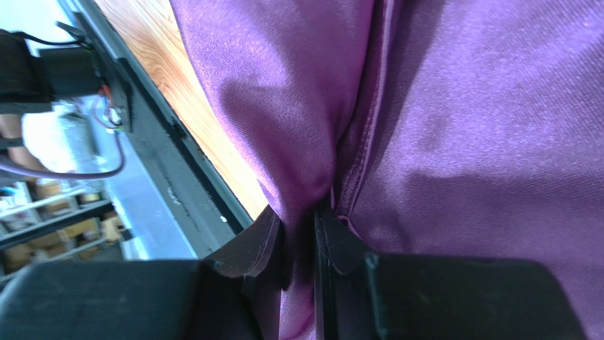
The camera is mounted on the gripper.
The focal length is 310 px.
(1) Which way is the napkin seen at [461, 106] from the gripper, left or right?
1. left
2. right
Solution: 2.
